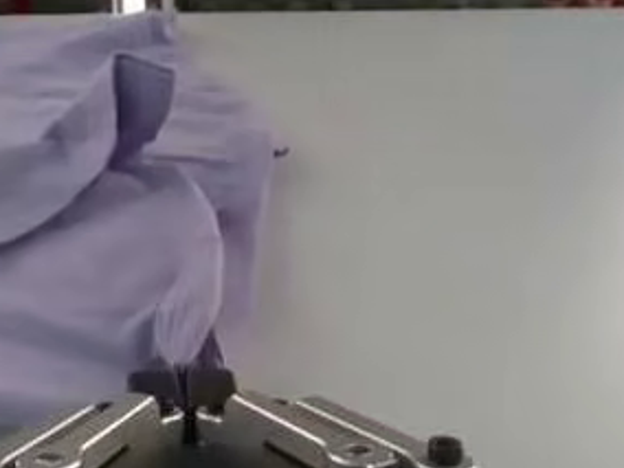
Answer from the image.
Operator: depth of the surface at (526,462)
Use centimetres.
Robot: 23.8 centimetres
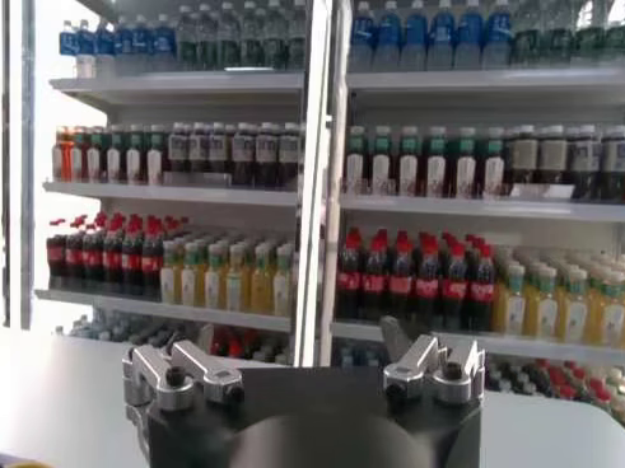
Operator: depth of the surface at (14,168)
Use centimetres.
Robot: 206.3 centimetres
